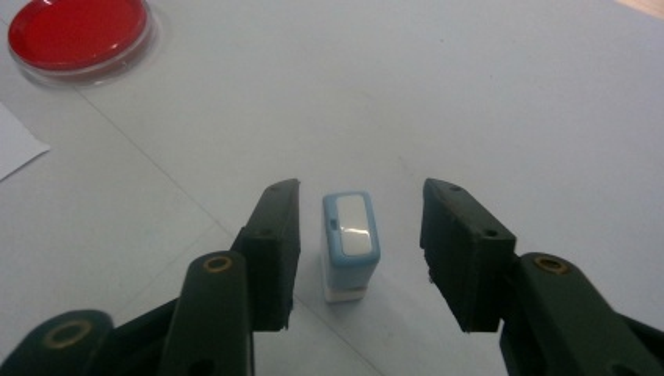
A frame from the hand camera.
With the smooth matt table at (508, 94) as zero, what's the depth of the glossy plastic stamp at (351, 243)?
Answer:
About -0.108 meters
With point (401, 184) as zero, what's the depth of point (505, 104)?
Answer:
About 0.026 meters
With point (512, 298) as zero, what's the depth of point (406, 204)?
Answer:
About 0.098 meters
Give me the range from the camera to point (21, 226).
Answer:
About 0.158 meters
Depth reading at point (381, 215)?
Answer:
About 0.165 meters
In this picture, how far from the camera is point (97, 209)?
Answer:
About 0.163 meters
